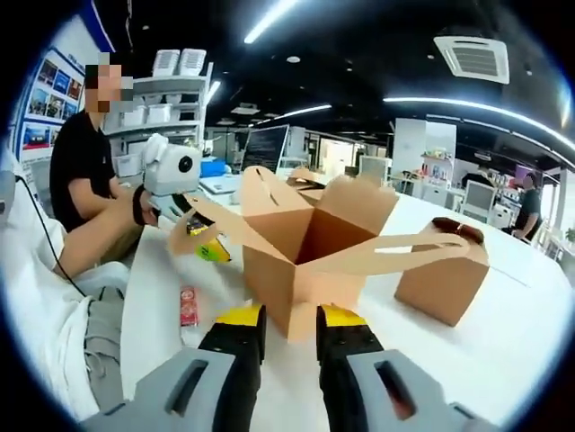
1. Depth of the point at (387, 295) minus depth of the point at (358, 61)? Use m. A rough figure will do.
-2.0
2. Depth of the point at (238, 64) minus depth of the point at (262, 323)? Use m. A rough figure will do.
2.4
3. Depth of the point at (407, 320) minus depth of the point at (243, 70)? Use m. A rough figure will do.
-2.6
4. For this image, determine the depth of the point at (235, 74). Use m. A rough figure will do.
2.9
